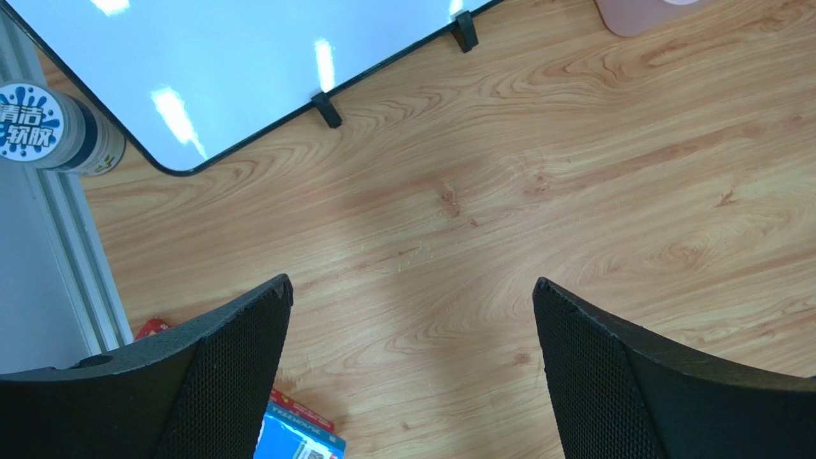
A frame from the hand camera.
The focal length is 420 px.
1. To line up the gripper with the black strip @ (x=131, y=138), which way, right or left, should the gripper be moved in the camera's view?
Left.
2. If you push the black strip toward the centre of the photo, on which side of it are you, left or right?
Left.
